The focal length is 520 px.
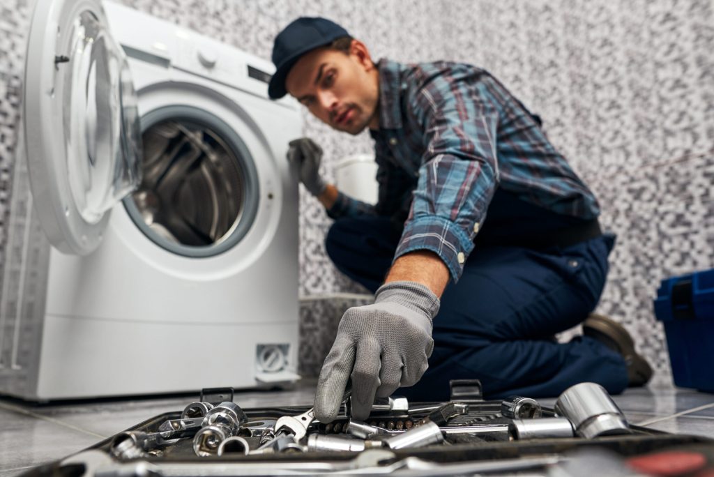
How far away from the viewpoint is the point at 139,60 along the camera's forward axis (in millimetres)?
1277

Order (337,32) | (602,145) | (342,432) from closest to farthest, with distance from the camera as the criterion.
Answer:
1. (342,432)
2. (337,32)
3. (602,145)

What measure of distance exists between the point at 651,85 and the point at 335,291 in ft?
4.49

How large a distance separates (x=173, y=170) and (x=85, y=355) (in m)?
0.60

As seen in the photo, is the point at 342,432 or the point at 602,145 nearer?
the point at 342,432

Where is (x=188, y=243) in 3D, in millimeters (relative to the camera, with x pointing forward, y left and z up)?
(1521, 493, -13)

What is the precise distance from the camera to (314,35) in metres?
1.32

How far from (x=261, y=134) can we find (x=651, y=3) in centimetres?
148

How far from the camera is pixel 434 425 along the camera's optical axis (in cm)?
50

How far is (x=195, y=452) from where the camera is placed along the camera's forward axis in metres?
0.52

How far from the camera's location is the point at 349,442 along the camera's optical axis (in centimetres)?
52

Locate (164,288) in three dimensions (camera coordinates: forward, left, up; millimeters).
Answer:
(1249, 462, -120)

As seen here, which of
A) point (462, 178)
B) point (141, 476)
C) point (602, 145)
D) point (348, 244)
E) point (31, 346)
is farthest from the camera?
point (602, 145)

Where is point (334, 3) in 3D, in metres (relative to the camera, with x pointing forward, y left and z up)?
(2.35, 0.10, 1.06)

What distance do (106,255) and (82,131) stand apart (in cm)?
30

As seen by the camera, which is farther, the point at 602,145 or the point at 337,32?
the point at 602,145

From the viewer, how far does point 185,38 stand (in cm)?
137

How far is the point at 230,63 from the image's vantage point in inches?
56.8

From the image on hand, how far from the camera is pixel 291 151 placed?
1.51m

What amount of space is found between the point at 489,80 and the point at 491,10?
1343 mm

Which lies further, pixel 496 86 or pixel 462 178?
pixel 496 86

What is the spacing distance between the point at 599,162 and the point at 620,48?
0.42 metres

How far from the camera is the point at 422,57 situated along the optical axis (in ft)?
8.81
